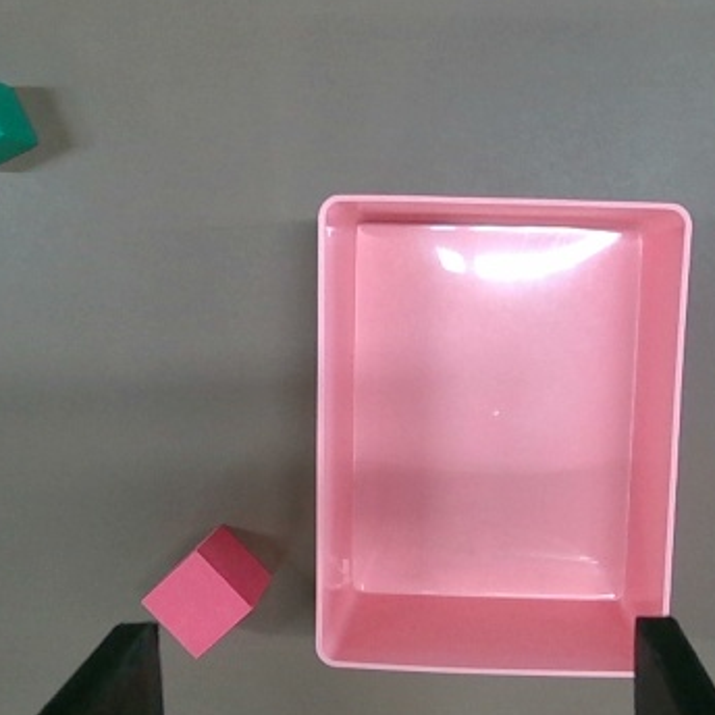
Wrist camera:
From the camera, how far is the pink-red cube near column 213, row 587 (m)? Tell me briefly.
0.589 m or so.
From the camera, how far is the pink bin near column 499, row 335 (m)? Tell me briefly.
0.623 m or so.
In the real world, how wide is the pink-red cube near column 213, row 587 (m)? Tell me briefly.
Looks like 0.079 m.
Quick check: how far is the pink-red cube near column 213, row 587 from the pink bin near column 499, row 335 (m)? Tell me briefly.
0.284 m
